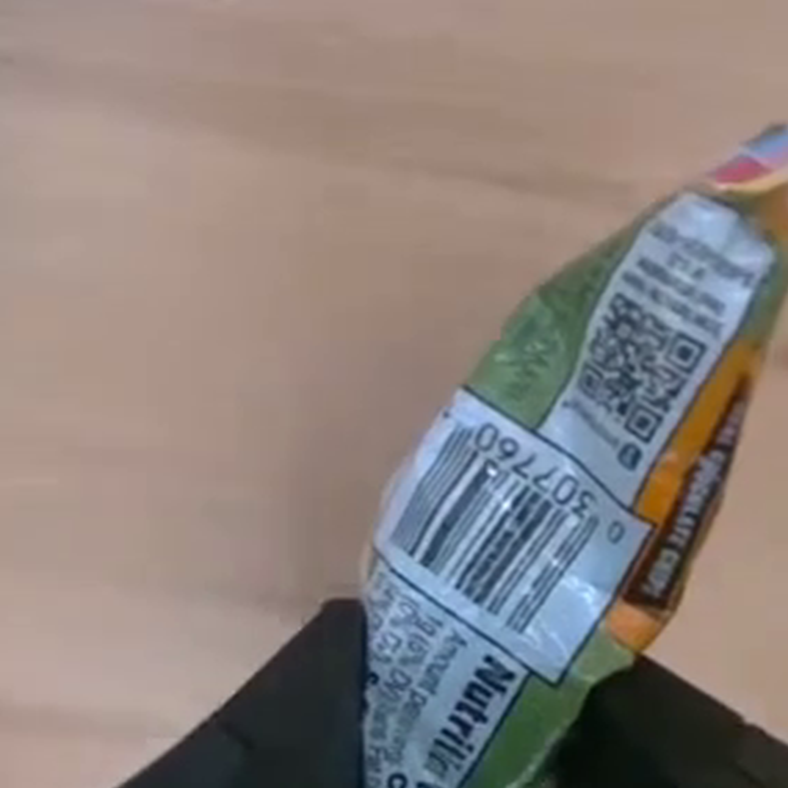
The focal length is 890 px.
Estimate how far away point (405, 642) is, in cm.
8.0
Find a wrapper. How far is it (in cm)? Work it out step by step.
Pixel: (554, 493)
Edge pixels: (402, 472), (683, 588)
Span in the image = sqrt((683 - 402)**2 + (588 - 472)**2) = 304 px
True span ~ 2.7 cm
Depth = focal length * true span / span in the image = 890 * 2.7 / 304 = 7.9 cm
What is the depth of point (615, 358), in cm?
7.7
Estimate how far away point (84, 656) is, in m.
0.15
